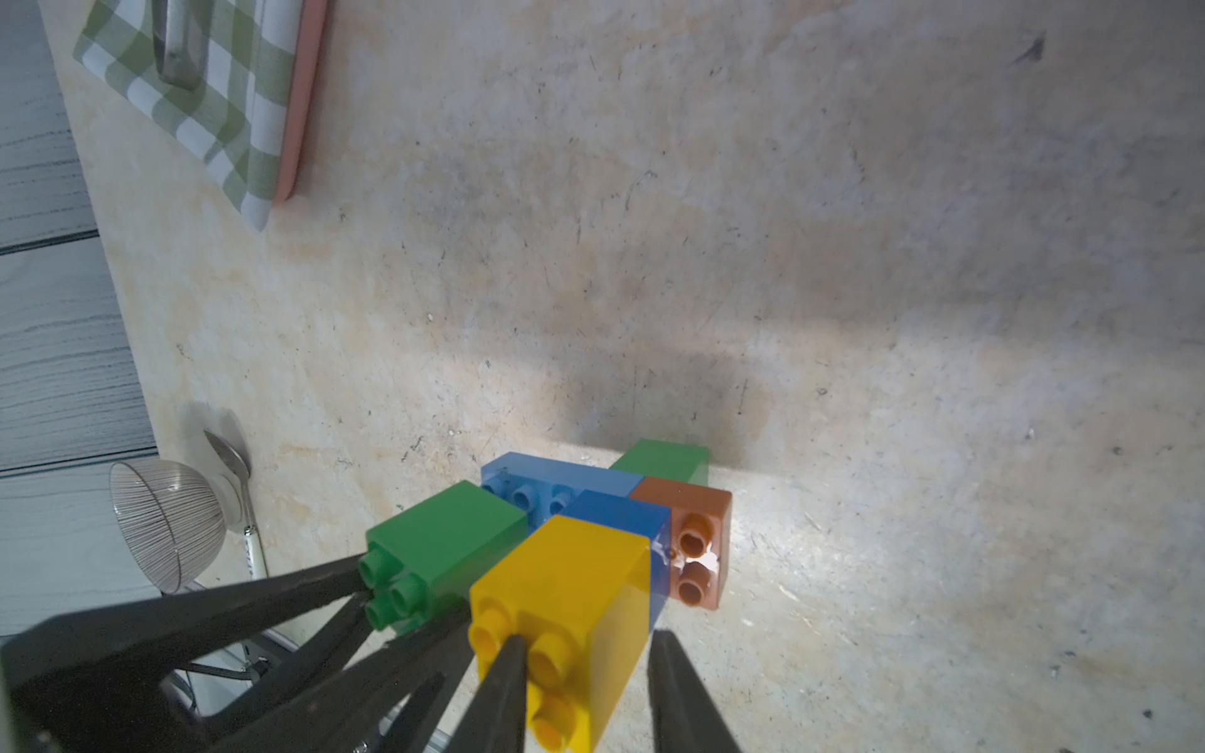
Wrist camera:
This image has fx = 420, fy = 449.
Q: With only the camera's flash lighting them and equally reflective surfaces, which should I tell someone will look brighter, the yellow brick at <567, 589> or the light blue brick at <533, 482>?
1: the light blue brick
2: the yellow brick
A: 2: the yellow brick
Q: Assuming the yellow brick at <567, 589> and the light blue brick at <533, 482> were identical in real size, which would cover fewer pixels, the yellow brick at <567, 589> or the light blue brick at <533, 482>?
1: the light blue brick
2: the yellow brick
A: 1: the light blue brick
